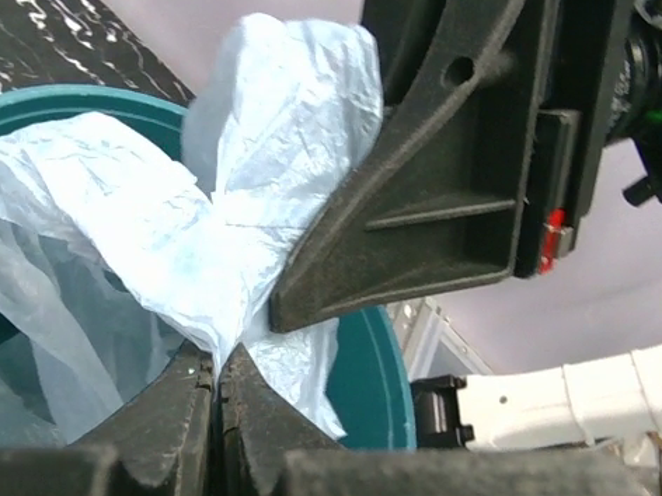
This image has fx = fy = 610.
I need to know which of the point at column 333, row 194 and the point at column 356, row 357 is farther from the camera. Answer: The point at column 356, row 357
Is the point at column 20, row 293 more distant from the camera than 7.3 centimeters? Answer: Yes
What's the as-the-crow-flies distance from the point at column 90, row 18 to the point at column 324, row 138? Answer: ~64.3 centimeters
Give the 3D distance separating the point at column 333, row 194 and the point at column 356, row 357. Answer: ~16.9 centimeters
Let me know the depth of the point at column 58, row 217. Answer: ~13.0 centimeters
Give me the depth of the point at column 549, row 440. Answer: ~51.0 centimeters
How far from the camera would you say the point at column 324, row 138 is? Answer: ~16.6 centimeters
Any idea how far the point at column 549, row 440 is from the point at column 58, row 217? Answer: ~47.4 centimeters
